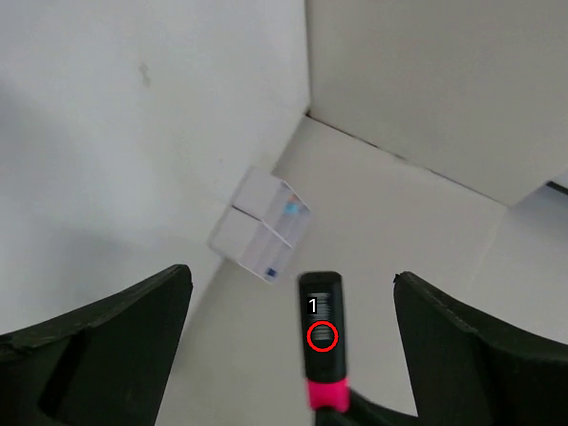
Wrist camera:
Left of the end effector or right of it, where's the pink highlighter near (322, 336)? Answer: right
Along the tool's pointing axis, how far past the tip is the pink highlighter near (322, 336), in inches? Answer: about 0.4 in
